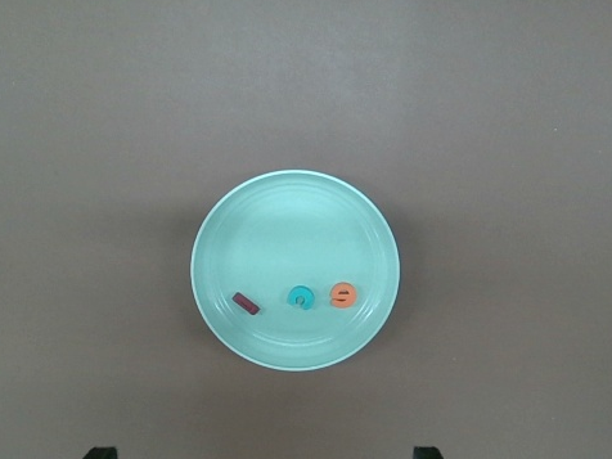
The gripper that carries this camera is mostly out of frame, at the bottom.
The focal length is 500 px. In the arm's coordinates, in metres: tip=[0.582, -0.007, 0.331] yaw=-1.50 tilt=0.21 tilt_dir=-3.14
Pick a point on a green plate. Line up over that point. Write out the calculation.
Green plate: pixel (292, 228)
Spot straight below the gripper: (291, 233)
Gap right in the picture ≈ 0.001 m
Gap up in the picture ≈ 0.005 m
Picture right, in the arm's axes = (cos(yaw), sin(yaw)) = (cos(-1.50), sin(-1.50)) = (0.071, -0.997)
Picture up, in the arm's axes = (-sin(yaw), cos(yaw)) = (0.997, 0.071)
Move = gap right × picture right + gap up × picture up = 0.001 × (0.071, -0.997) + 0.005 × (0.997, 0.071) = (0.005, -0.001) m
New position = tip + move = (0.582, -0.007) + (0.005, -0.001) = (0.587, -0.008) m
Length of the move = √(0.005² + (-0.001)²) = 0.005 m
Already lined up (within 0.02 m)? 0.005 < 0.02, so yes
